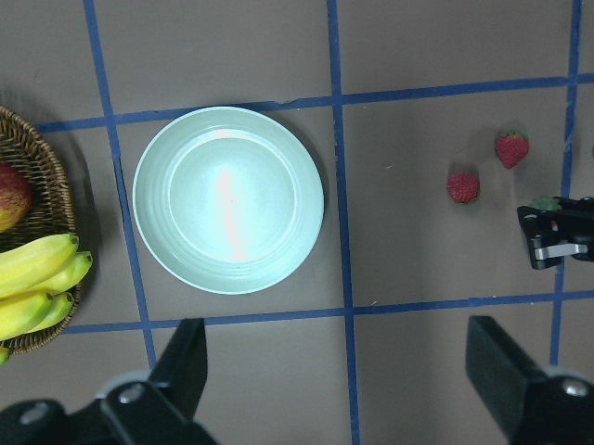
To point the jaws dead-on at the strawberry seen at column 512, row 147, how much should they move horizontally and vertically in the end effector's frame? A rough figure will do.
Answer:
Right by 19 cm, up by 5 cm.
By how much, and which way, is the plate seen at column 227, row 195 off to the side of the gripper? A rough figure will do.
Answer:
Left by 10 cm.
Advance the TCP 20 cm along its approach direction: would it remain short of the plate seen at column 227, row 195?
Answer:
Yep.
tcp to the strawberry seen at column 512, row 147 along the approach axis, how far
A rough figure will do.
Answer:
29 cm.
